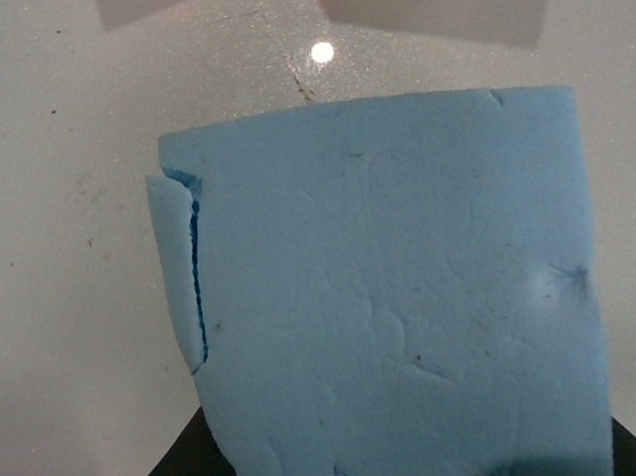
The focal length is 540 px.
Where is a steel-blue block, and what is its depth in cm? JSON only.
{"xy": [395, 311], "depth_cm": 6.6}
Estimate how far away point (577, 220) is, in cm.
6.6
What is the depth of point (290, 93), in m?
0.164
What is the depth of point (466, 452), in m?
0.064
